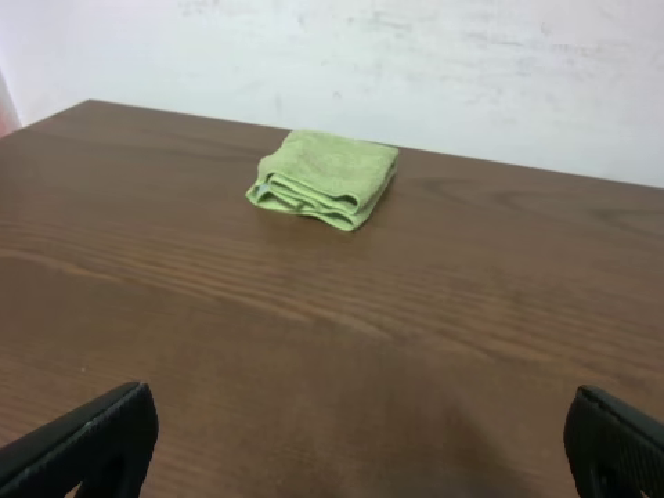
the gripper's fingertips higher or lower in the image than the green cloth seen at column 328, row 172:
lower
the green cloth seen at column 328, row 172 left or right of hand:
left
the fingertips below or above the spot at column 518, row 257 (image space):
below
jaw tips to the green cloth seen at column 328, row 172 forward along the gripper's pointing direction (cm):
39
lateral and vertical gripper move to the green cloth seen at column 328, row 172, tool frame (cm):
3 to the left, 6 down
